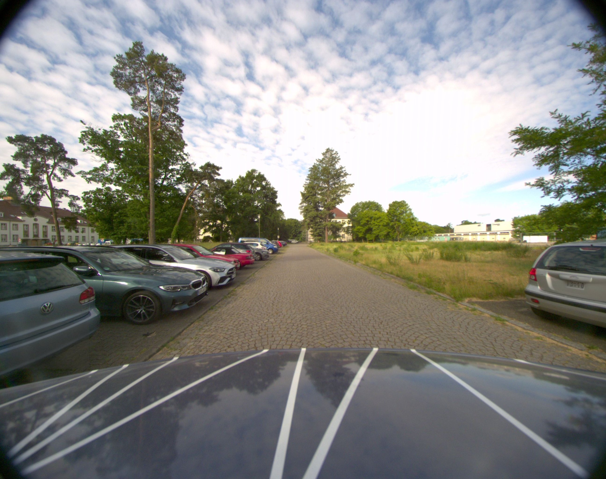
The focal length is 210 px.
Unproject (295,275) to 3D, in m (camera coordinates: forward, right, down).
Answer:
(10.04, -0.42, 1.57)

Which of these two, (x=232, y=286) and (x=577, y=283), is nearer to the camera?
(x=577, y=283)

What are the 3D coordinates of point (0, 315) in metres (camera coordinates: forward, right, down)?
(1.90, -2.71, 0.66)

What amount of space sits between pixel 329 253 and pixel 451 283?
717 inches

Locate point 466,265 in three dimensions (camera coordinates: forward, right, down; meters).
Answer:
(11.92, 9.12, 1.30)

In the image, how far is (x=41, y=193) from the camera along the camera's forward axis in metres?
39.8

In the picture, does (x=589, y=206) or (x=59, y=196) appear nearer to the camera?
(x=589, y=206)

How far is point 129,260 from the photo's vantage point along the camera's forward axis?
17.5 ft

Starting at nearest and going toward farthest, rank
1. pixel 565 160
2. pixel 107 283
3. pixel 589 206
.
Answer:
pixel 107 283, pixel 565 160, pixel 589 206

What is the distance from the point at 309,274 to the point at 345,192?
54.6 meters

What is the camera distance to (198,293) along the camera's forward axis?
4817 mm

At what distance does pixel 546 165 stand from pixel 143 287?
35.3 ft

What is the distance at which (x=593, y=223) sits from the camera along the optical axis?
20.0ft

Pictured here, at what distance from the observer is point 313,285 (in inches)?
301

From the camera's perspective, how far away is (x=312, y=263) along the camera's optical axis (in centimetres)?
1469

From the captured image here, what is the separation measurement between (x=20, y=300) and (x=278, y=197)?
253 ft

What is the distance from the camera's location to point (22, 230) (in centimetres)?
7478

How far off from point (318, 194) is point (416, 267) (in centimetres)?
5863

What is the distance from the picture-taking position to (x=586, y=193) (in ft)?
18.9

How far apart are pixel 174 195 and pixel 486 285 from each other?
56.1 metres

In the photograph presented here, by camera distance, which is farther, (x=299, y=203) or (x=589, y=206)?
(x=299, y=203)

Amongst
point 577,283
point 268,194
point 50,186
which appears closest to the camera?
point 577,283

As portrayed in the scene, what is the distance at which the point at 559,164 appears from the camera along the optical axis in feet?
20.5
